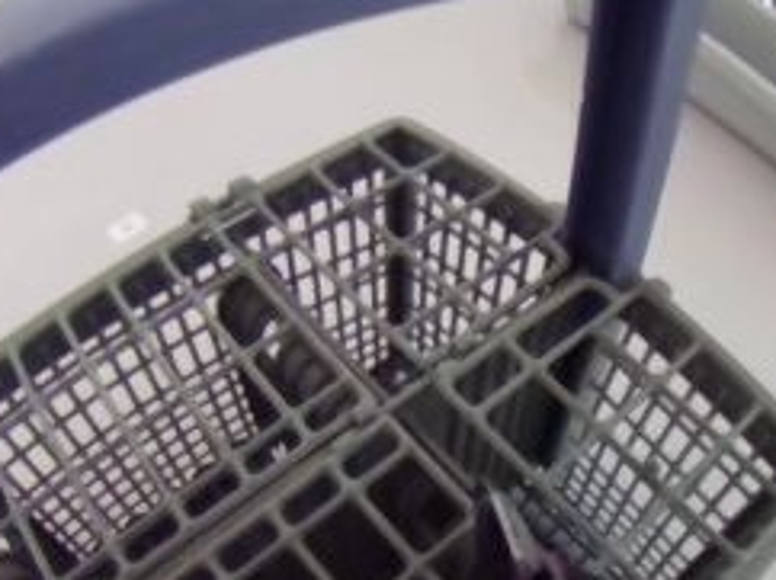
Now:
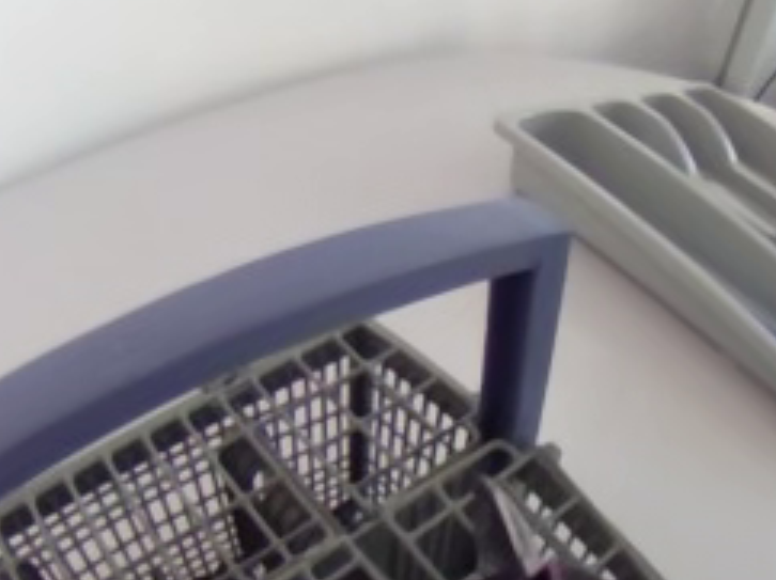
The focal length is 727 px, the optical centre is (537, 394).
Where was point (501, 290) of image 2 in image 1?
[612, 21]
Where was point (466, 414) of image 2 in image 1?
[545, 231]
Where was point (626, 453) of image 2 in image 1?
[717, 304]
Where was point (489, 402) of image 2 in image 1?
[582, 202]
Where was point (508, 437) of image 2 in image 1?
[603, 267]
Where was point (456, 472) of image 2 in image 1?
[533, 321]
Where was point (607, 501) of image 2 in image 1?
hidden
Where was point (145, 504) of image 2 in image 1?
[123, 380]
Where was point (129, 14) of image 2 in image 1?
out of view
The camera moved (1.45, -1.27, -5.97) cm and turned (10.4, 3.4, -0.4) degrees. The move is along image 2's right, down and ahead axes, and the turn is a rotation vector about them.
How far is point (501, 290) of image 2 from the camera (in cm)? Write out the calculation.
Match in image 1: (612, 21)
Lens distortion: too large to triangulate
Estimated depth ~ 18.1 cm
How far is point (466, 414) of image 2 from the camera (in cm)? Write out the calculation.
Match in image 1: (545, 231)
Lens distortion: small
Without the rotation = (545, 231) rotated by (-10.4, -3.4, 0.4) degrees = (503, 365)
Parallax in y = 365 - 414 = -49 px
Pixels from centre = 365 - 394 = -29 px
Depth = (focal length * move down - pixels from centre * move ahead) / parallax = (727 * (-1.27) - (-29) * (-5.97)) / (-49) = (-923.29 - 173.13) / (-49) = -1096.42 / (-49) = 22.4 cm
